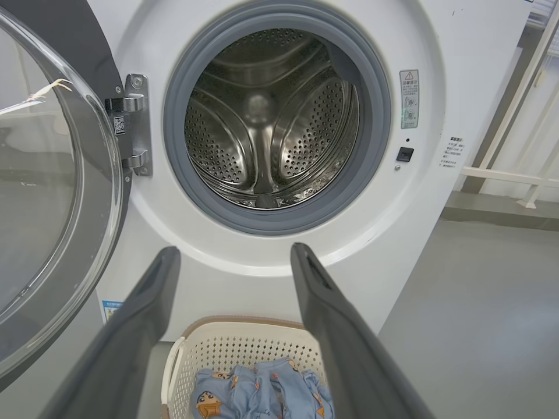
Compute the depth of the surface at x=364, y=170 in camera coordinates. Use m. 0.444
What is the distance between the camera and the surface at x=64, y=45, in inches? 8.1
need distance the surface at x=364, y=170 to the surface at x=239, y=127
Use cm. 33.3
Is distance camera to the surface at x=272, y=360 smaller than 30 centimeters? No.
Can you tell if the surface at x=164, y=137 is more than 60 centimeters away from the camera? No.
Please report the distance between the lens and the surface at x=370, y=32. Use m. 0.346
